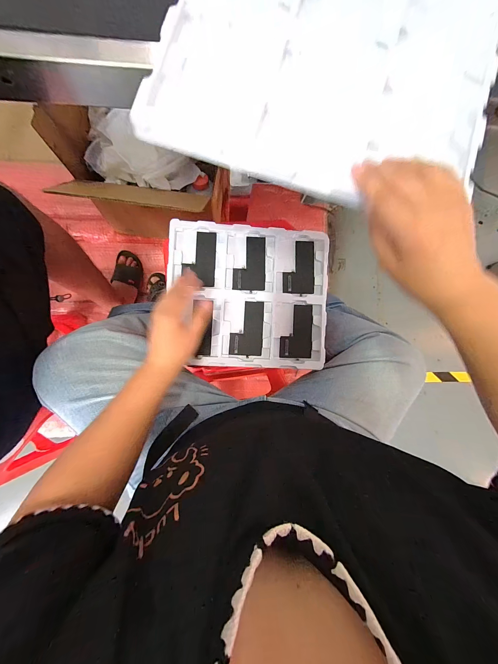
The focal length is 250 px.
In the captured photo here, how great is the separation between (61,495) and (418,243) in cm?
39.9

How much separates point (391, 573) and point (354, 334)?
1.368 ft

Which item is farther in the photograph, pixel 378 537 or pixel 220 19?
pixel 378 537

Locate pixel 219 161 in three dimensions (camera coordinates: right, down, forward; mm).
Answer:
(-27, -158, 231)

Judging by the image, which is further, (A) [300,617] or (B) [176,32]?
(B) [176,32]

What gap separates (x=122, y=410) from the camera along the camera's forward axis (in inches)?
12.05

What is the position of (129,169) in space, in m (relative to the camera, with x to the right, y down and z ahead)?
(-0.315, -0.426, 0.655)

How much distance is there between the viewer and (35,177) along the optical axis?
0.941 m

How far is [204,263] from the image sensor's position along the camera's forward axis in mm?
498

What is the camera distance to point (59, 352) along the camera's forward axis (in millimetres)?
417

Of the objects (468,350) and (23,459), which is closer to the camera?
(468,350)

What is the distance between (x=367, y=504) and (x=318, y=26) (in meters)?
0.541

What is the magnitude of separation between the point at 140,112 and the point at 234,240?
0.935 ft

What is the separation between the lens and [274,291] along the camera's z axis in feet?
1.660

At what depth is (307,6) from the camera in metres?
0.244

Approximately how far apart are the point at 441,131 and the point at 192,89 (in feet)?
0.777

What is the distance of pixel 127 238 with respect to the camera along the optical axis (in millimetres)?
912

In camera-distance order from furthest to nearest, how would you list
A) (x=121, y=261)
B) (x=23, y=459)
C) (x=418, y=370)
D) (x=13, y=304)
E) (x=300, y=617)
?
(x=121, y=261), (x=23, y=459), (x=418, y=370), (x=13, y=304), (x=300, y=617)

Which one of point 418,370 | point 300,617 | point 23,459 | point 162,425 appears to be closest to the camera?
point 300,617

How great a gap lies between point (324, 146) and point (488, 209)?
1411 mm

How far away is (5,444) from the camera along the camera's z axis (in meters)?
0.411

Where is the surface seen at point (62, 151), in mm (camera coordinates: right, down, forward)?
(-454, -441, 609)

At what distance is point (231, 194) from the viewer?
0.517 metres
